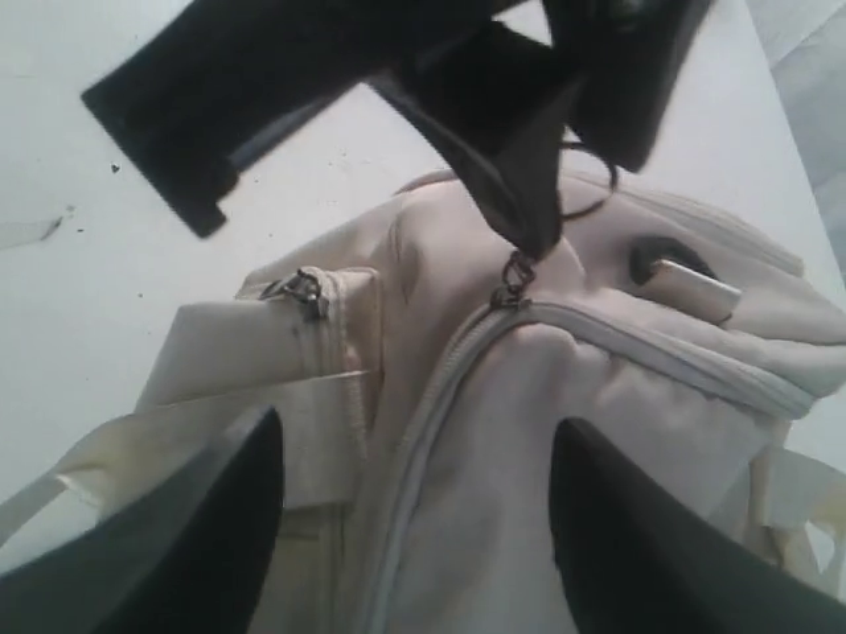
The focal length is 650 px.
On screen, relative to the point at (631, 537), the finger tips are higher.
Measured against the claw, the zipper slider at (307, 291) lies left.
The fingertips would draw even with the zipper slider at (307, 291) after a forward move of 9.6 cm.
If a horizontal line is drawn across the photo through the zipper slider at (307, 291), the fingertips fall below it.
